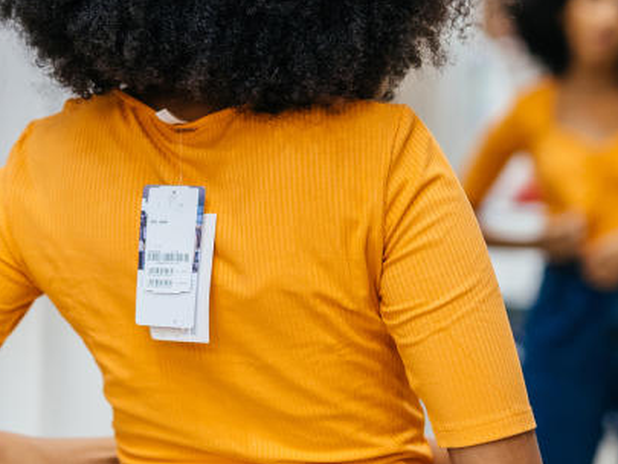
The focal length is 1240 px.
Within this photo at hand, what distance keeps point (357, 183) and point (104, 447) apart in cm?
40

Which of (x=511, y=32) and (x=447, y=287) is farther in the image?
(x=511, y=32)

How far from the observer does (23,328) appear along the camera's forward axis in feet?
5.52

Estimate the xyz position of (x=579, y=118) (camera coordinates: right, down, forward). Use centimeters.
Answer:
(55, -23, 253)

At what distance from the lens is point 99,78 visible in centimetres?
104

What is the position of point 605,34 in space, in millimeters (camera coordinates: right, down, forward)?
(599, -402, 2525)

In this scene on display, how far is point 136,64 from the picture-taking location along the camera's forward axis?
0.96 m

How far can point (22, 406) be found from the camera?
169cm

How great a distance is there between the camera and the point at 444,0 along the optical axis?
1.01 m

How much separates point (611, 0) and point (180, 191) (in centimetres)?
178

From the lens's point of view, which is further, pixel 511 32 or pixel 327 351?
pixel 511 32

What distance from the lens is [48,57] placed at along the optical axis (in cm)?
106

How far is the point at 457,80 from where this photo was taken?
11.7ft

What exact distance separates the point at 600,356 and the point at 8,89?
1209mm

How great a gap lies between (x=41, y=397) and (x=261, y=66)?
93 centimetres

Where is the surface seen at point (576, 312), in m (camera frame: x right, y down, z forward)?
(0.48, 0.14, 2.30)

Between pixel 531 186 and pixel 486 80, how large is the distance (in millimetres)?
970

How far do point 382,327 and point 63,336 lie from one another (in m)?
0.84

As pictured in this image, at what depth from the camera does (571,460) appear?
230 centimetres

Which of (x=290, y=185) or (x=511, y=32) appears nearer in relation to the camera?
(x=290, y=185)

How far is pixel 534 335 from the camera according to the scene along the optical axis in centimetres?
236
